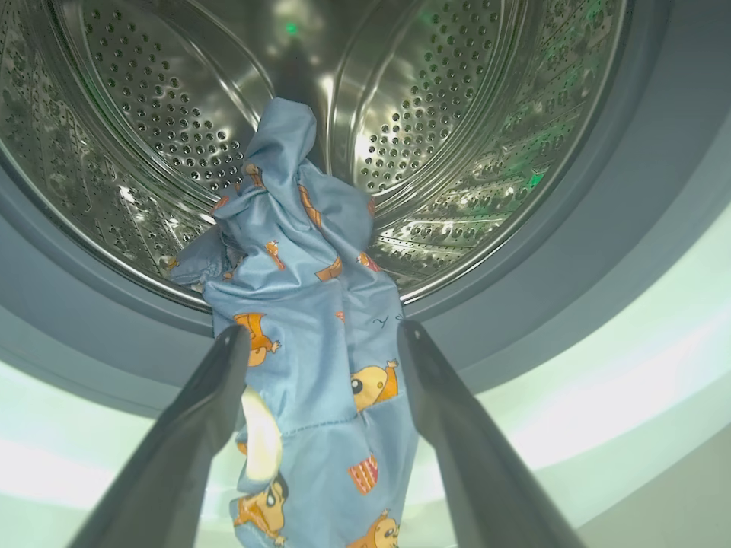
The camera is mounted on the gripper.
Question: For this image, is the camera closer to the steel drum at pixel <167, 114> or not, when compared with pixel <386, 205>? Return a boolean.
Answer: true

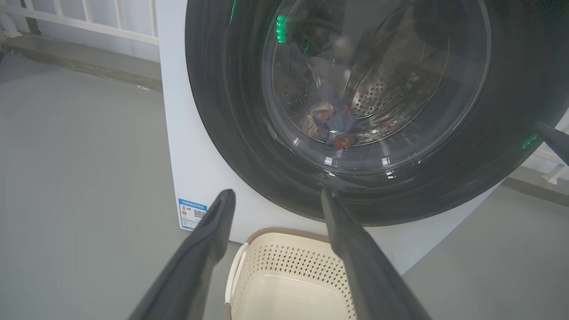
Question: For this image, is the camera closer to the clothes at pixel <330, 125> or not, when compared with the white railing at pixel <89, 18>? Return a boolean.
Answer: true

